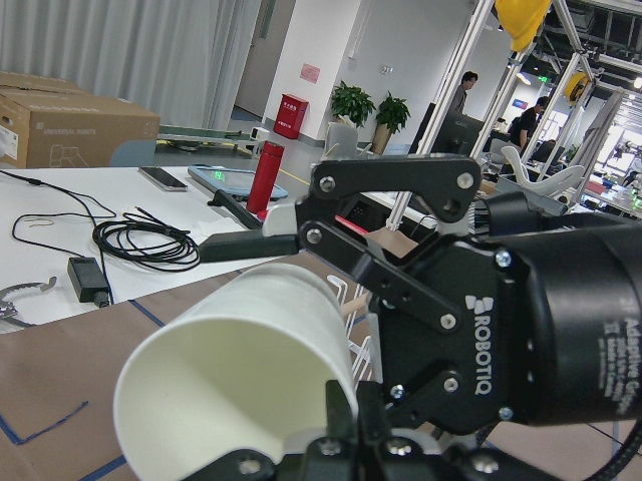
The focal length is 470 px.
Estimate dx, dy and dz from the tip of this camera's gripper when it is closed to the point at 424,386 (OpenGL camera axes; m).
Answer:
(0.026, 0.003, -0.016)

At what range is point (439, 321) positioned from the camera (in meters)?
0.17

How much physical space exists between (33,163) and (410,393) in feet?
9.65

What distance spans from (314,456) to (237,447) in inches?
3.00

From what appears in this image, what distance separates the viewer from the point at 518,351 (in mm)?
170

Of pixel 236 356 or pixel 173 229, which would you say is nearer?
pixel 236 356

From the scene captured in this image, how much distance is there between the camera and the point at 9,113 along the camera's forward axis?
252.1 centimetres

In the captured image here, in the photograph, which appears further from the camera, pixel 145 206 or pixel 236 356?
pixel 145 206

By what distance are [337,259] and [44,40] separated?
12.419 feet

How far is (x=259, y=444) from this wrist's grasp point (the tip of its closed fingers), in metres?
0.05

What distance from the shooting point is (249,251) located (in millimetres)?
171

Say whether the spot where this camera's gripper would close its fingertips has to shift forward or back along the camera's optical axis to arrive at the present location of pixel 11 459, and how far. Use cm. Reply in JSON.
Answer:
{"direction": "forward", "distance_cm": 27.6}

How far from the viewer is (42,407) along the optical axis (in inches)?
19.59

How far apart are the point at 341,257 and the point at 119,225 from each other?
1.01 m

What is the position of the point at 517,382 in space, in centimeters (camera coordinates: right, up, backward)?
(7.2, -5.2, -17.3)

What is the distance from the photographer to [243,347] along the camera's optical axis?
0.20 meters

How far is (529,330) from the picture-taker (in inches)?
6.36

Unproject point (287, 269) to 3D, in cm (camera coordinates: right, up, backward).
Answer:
(-1.5, -1.1, -19.7)

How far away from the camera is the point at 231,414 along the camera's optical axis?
0.603 ft

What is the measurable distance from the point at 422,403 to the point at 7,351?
0.56 metres

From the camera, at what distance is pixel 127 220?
1.08m

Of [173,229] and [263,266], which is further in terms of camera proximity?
[173,229]

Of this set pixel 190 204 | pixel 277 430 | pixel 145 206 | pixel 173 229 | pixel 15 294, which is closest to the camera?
pixel 277 430

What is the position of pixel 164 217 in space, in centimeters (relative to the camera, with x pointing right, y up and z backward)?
(-40.9, 6.3, -119.3)

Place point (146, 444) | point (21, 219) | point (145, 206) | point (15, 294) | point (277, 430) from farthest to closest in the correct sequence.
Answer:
point (145, 206) → point (21, 219) → point (15, 294) → point (277, 430) → point (146, 444)

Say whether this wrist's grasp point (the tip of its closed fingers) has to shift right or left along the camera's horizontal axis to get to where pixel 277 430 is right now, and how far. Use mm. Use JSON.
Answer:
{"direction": "left", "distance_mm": 31}

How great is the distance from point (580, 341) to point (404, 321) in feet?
0.19
